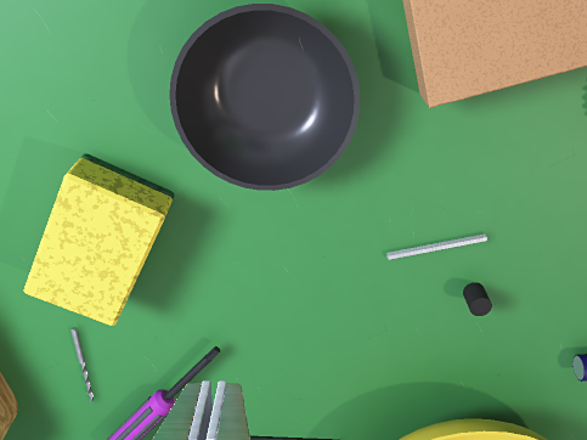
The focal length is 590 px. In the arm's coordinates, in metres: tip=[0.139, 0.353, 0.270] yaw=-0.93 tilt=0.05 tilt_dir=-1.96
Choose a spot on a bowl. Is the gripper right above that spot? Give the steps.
Bowl: pixel (264, 96)
Where the gripper would land: (267, 85)
Gap right in the image ≈ -0.002 m
Gap up in the image ≈ -0.006 m
Image right, in the arm's axes = (cos(yaw), sin(yaw)) = (cos(-0.93), sin(-0.93)) = (0.598, -0.802)
Image up, in the arm's axes = (-sin(yaw), cos(yaw)) = (0.802, 0.598)
Move = gap right × image right + gap up × image up = -0.002 × (0.598, -0.802) + (-0.006) × (0.802, 0.598) = (-0.006, -0.002) m
New position = tip + move = (0.139, 0.353) + (-0.006, -0.002) = (0.133, 0.351) m
Distance to move = √((-0.006)² + (-0.002)²) = 0.006 m
Lined up (within 0.02 m)? 0.006 < 0.02, so yes
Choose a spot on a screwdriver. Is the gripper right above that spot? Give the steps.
Screwdriver: pixel (151, 412)
Where the gripper would land: (267, 85)
Gap right in the image ≈ -0.084 m
Gap up in the image ≈ -0.226 m
Image right, in the arm's axes = (cos(yaw), sin(yaw)) = (cos(-0.93), sin(-0.93)) = (0.598, -0.802)
Image up, in the arm's axes = (-sin(yaw), cos(yaw)) = (0.802, 0.598)
Move = gap right × image right + gap up × image up = -0.084 × (0.598, -0.802) + (-0.226) × (0.802, 0.598) = (-0.231, -0.068) m
New position = tip + move = (0.139, 0.353) + (-0.231, -0.068) = (-0.092, 0.285) m
Distance to move = √((-0.231)² + (-0.068)²) = 0.241 m
Lined up (within 0.02 m)? 0.241 ≥ 0.02, so no
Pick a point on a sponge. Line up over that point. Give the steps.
Sponge: pixel (97, 240)
Where the gripper would land: (267, 85)
Gap right in the image ≈ -0.094 m
Gap up in the image ≈ -0.079 m
Image right, in the arm's axes = (cos(yaw), sin(yaw)) = (cos(-0.93), sin(-0.93)) = (0.598, -0.802)
Image up, in the arm's axes = (-sin(yaw), cos(yaw)) = (0.802, 0.598)
Move = gap right × image right + gap up × image up = -0.094 × (0.598, -0.802) + (-0.079) × (0.802, 0.598) = (-0.120, 0.028) m
New position = tip + move = (0.139, 0.353) + (-0.120, 0.028) = (0.019, 0.381) m
Distance to move = √((-0.120)² + 0.028²) = 0.123 m
Lined up before moving (within 0.02 m)? 0.123 ≥ 0.02, so no
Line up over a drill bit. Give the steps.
Drill bit: pixel (82, 360)
Where the gripper would land: (267, 85)
Gap right in the image ≈ -0.129 m
Gap up in the image ≈ -0.190 m
Image right, in the arm's axes = (cos(yaw), sin(yaw)) = (cos(-0.93), sin(-0.93)) = (0.598, -0.802)
Image up, in the arm's axes = (-sin(yaw), cos(yaw)) = (0.802, 0.598)
Move = gap right × image right + gap up × image up = -0.129 × (0.598, -0.802) + (-0.190) × (0.802, 0.598) = (-0.230, -0.010) m
New position = tip + move = (0.139, 0.353) + (-0.230, -0.010) = (-0.091, 0.343) m
Distance to move = √((-0.230)² + (-0.010)²) = 0.230 m
Lined up before moving (within 0.02 m)? 0.230 ≥ 0.02, so no
